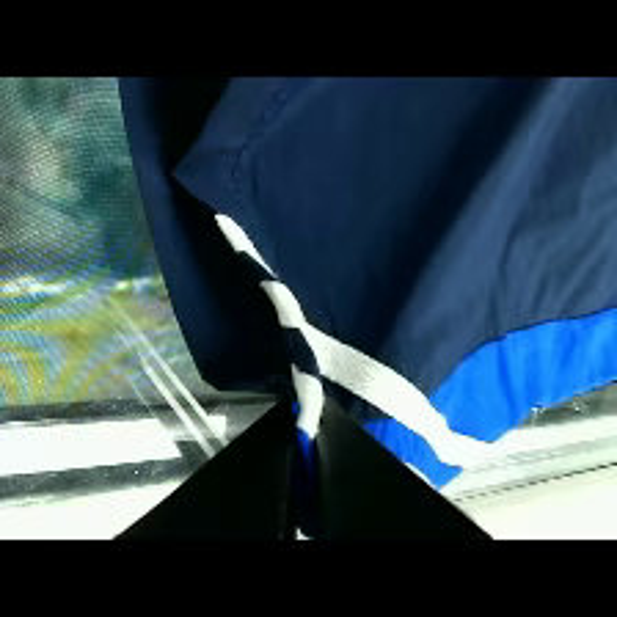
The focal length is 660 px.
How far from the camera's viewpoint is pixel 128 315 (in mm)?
197

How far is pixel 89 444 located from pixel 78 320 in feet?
0.139

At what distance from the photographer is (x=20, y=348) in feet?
0.608

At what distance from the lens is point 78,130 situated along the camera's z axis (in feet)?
0.555

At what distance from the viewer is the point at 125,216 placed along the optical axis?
0.185m

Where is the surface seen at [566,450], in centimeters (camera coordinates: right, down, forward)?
(15.3, 7.2, 36.2)

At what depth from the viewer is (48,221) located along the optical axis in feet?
0.575

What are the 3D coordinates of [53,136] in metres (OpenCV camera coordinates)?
(-0.059, -0.046, 0.167)

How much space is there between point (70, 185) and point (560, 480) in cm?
31.1

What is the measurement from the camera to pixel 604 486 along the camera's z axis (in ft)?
1.280

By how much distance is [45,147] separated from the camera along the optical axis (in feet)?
0.550

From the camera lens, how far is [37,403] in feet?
0.637

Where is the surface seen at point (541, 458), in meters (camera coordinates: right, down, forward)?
(0.136, 0.075, 0.353)

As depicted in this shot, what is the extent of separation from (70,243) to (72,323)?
0.024 m

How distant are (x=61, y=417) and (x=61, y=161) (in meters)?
0.077

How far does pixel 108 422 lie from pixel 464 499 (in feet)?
0.652

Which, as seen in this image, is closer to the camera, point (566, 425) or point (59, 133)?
point (59, 133)

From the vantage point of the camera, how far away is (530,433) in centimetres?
34.0

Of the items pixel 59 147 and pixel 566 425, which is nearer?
pixel 59 147

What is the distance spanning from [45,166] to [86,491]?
0.340ft

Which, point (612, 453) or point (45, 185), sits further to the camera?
point (612, 453)
